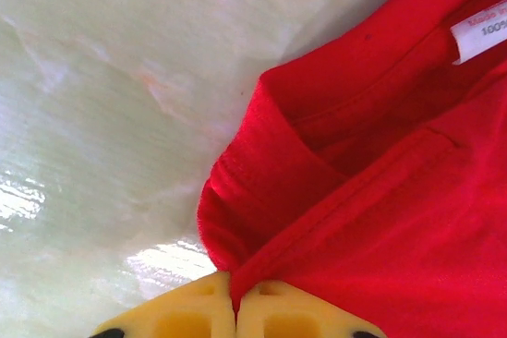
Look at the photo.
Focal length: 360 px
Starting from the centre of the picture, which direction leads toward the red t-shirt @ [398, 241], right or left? right
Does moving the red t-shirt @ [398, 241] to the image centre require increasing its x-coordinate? no
